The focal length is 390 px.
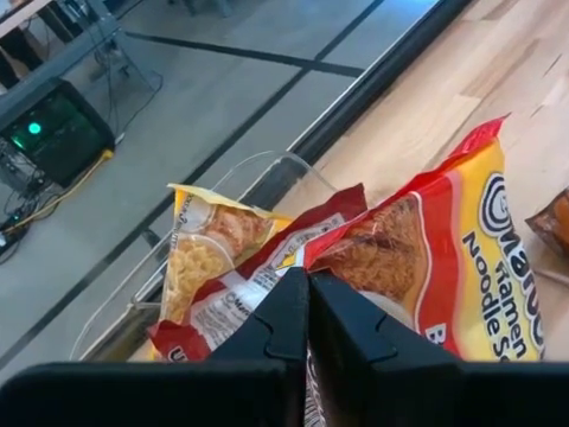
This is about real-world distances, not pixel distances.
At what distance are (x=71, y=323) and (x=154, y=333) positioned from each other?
1.921 m

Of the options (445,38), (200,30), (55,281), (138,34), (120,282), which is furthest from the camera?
(138,34)

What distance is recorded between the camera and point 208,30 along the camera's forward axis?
3.436m

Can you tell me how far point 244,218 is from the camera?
21.6 centimetres

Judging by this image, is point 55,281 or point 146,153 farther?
point 146,153

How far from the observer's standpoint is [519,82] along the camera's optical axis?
1.119 feet

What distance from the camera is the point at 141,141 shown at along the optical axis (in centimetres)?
260.6

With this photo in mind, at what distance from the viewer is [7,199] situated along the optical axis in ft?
9.160

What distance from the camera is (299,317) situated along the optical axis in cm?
7.3

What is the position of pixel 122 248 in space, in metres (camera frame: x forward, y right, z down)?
(1.968, -0.842, 0.182)

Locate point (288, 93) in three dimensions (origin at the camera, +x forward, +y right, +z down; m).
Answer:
(2.251, 0.022, -0.703)

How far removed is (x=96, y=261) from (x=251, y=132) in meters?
1.083

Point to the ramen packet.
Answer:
[451, 273]

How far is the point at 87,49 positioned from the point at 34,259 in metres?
1.467

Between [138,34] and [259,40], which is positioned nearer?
[259,40]

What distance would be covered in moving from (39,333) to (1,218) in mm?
1296

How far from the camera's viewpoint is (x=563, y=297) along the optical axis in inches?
8.79

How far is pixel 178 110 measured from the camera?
8.788ft
